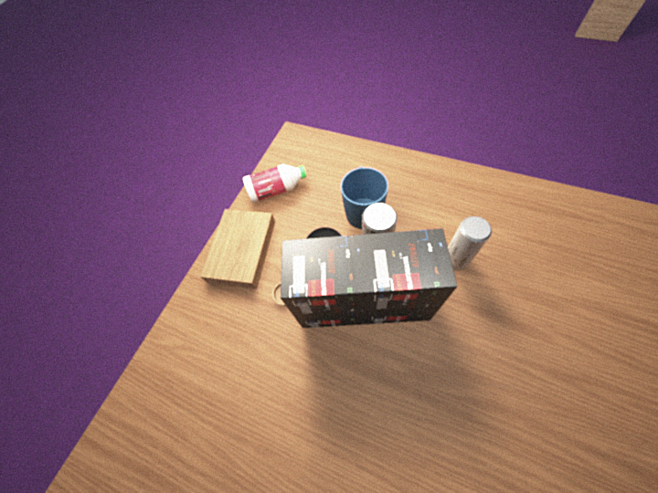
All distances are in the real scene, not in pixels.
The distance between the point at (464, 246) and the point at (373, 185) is 24.5 centimetres.
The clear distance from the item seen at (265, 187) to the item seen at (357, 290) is 23.6 centimetres.
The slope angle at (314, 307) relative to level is 90°.
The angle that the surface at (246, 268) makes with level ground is 0°.
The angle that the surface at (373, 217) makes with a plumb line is 90°.
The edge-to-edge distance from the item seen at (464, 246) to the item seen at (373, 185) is 15.3 centimetres.
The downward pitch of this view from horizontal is 62°.
